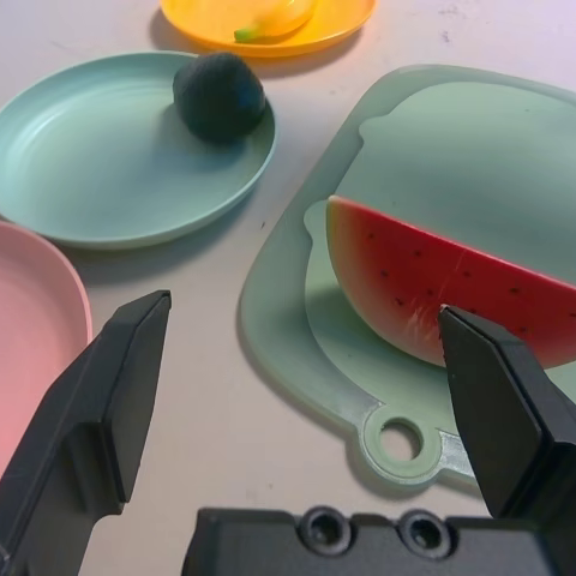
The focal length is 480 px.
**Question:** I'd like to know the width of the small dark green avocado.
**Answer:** Roughly 2.3 in.

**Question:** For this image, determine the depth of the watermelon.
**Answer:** Close to 8.3 in.

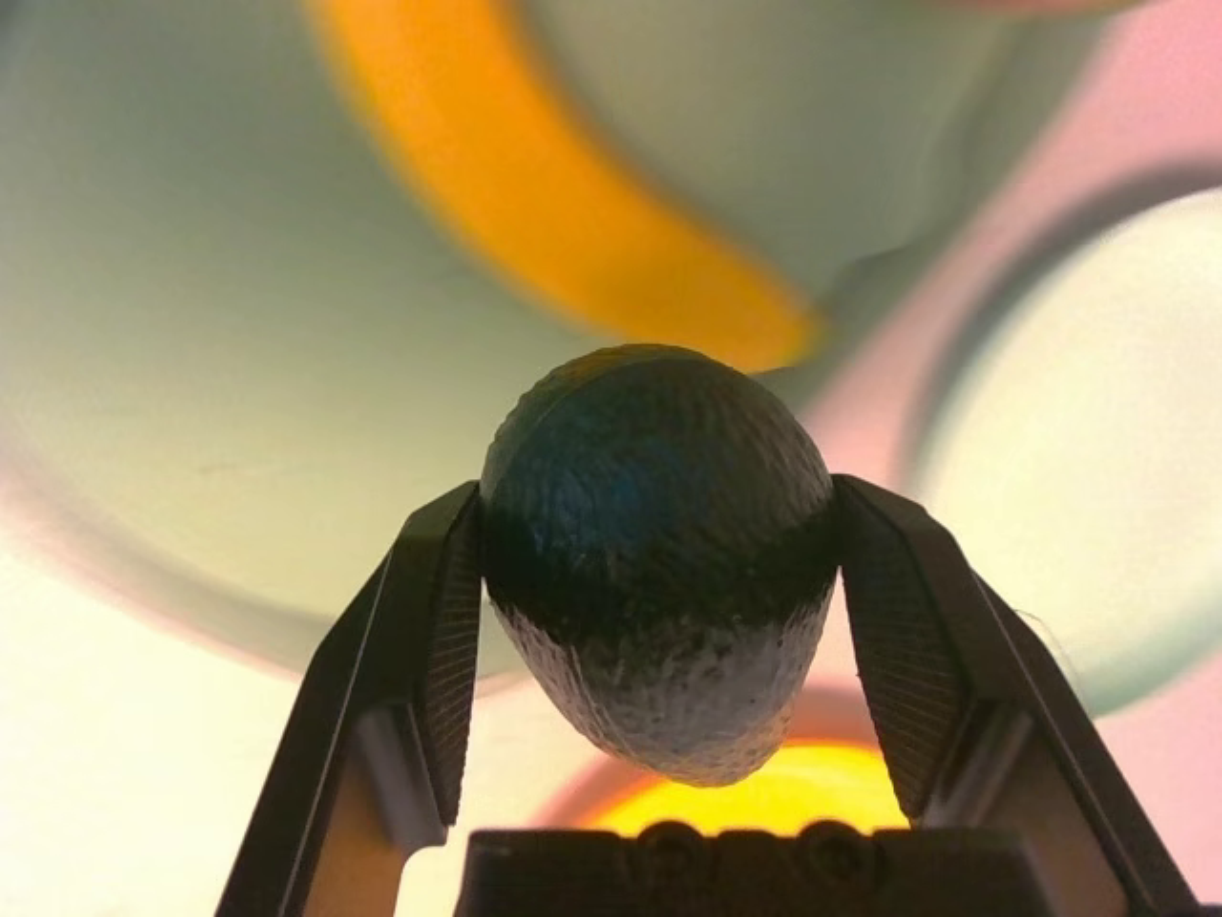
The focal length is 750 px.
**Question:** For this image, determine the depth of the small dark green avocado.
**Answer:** Close to 3.9 in.

